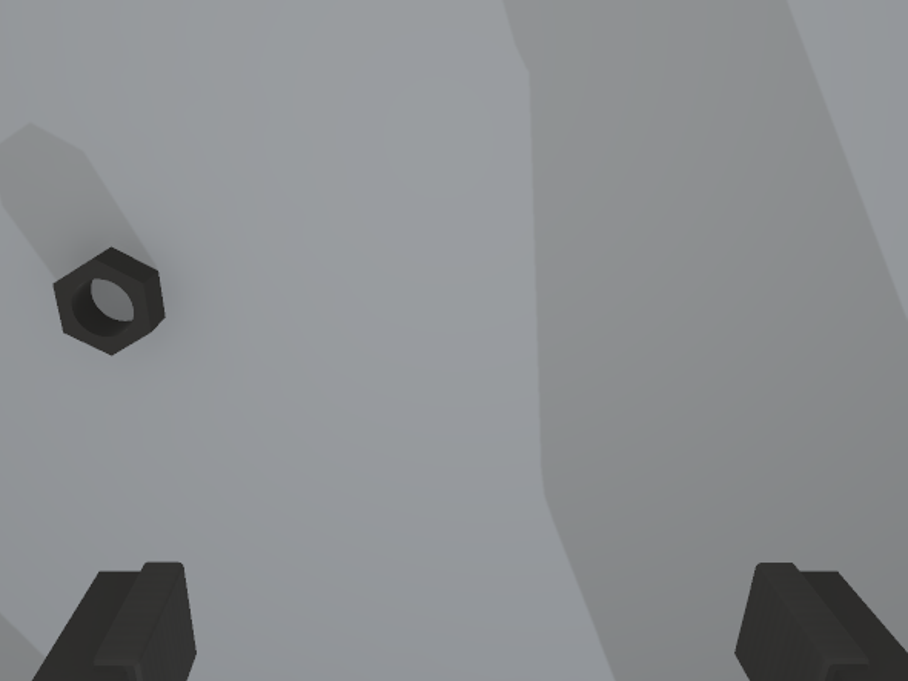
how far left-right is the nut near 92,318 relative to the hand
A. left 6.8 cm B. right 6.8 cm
A.

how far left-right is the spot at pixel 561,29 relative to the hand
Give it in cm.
right 1.6 cm

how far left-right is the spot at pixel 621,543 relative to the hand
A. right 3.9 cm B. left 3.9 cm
A.

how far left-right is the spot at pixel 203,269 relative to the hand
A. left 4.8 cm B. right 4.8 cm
A.

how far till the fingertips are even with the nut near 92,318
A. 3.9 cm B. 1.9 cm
A.

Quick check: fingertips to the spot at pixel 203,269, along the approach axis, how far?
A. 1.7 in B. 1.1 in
A.

